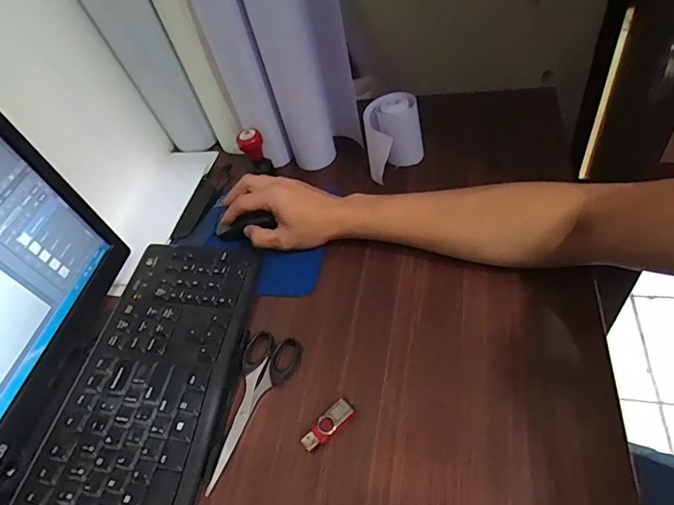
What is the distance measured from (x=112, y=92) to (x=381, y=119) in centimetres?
36.6

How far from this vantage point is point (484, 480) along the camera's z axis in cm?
36.2

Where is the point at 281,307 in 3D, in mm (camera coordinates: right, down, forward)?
(-62, 62, 492)

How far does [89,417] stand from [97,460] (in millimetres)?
44

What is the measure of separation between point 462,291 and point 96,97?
511 mm

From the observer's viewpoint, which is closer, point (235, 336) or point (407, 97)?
point (235, 336)

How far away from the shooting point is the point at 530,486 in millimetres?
365

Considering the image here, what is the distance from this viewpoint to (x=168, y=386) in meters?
0.430

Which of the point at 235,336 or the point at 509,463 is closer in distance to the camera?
the point at 509,463

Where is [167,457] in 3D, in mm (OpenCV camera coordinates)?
(-151, 182, 391)

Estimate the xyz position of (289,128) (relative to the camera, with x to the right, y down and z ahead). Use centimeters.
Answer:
(-6.6, -17.3, 61.3)

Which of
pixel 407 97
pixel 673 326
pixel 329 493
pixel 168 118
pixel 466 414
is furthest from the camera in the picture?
pixel 673 326

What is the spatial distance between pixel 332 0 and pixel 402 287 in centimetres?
32.2

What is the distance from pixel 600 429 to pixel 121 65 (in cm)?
72.3

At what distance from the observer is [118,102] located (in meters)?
0.609

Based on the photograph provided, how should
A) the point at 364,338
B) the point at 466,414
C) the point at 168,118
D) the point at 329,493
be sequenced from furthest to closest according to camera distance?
the point at 168,118, the point at 364,338, the point at 466,414, the point at 329,493

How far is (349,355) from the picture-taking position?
1.435 ft

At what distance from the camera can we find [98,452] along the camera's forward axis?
39.6 cm

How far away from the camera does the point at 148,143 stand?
0.664 metres

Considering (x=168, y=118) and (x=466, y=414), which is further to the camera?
(x=168, y=118)

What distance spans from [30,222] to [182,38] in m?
0.322

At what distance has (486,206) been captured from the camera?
444 mm

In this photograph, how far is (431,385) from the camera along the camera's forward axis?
413 mm
